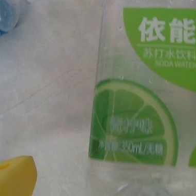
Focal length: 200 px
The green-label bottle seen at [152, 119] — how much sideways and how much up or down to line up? Right 11 millimeters; up 24 millimeters.
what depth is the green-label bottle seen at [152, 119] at ~84 millimeters.
